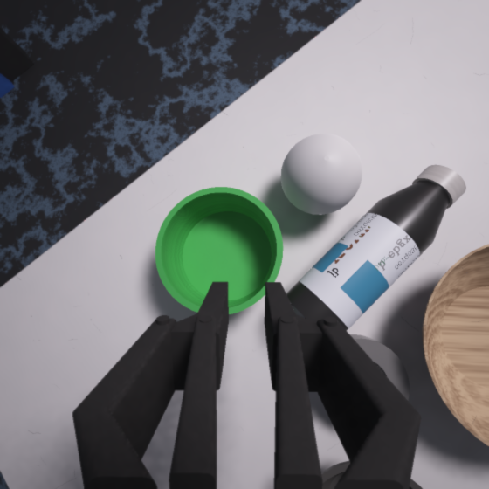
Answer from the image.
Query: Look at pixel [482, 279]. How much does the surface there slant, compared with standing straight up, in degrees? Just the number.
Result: 45
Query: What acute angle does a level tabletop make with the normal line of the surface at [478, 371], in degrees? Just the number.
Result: 90
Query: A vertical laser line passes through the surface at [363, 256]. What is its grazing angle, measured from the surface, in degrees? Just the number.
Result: 75
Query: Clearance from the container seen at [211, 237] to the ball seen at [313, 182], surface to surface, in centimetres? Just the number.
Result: 2
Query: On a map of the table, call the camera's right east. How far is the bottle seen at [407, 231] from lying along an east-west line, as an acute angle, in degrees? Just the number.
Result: 45
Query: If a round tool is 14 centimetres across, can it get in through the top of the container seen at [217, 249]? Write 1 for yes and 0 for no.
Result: 0
